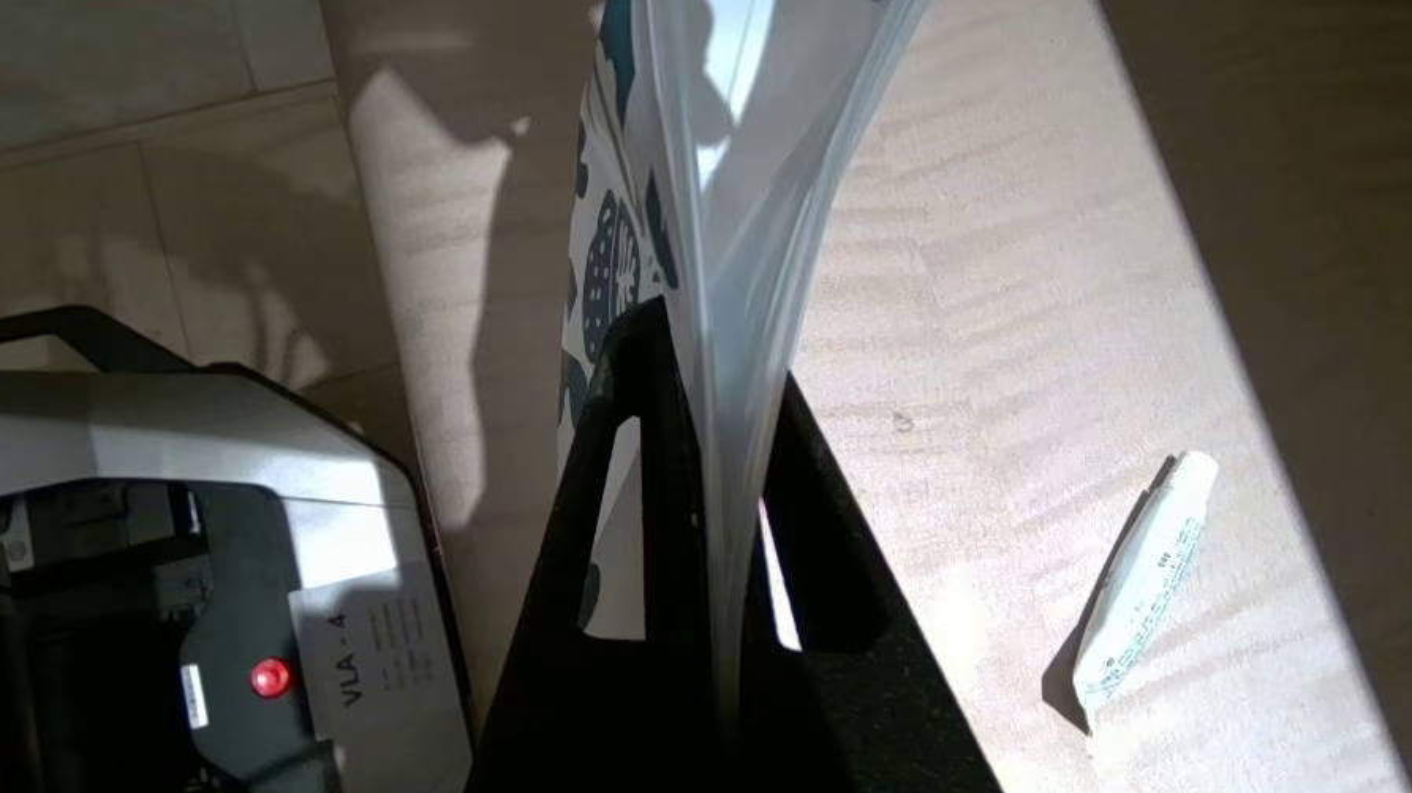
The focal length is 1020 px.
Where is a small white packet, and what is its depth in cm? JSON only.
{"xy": [1158, 548], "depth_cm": 24.0}
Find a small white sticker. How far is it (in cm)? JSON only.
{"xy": [188, 670], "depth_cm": 69.3}
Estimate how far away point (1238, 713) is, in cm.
24.2
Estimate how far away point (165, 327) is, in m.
1.008
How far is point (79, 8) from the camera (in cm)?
108.3
